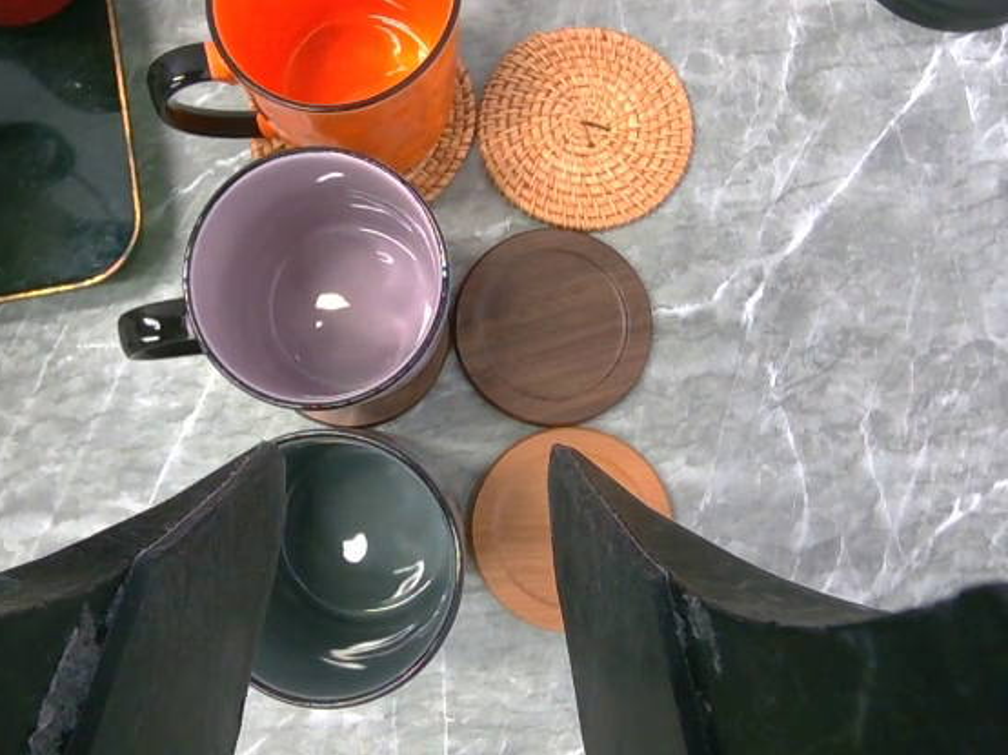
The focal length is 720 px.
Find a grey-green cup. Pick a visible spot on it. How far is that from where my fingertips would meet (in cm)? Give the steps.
Where the fingertips would meet: at (413, 462), depth: about 14.9 cm
Grey-green cup: at (366, 586), depth: about 31.2 cm
Forward = object depth - fingertip depth = 31.2 - 14.9 = 16.3 cm
Right of the fingertips: about -2.6 cm
Down from the fingertips: about 7.5 cm
Total distance = sqrt(forward^2 + right^2 + down^2) = sqrt(16.3^2 + (-2.6)^2 + 7.5^2) = 18.1 cm
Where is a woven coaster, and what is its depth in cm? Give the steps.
Position in the image: (584, 113)
Opposite edges: (481, 129), (692, 129)
Size in the image = 692 - 481 = 211 px
Physical size: about 9.7 cm
Depth = focal length * physical size / size in the image = 720 * 9.7 / 211 = 33.1 cm
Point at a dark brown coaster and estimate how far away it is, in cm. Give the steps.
Position in the image: (554, 322)
Opposite edges: (553, 230), (553, 424)
Size in the image = 424 - 230 = 194 px
Physical size: about 8.8 cm
Depth = focal length * physical size / size in the image = 720 * 8.8 / 194 = 32.7 cm
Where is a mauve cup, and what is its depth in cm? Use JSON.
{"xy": [313, 302], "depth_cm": 32.1}
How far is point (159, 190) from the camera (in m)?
0.34
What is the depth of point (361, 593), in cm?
31.1
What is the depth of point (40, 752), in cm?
6.4
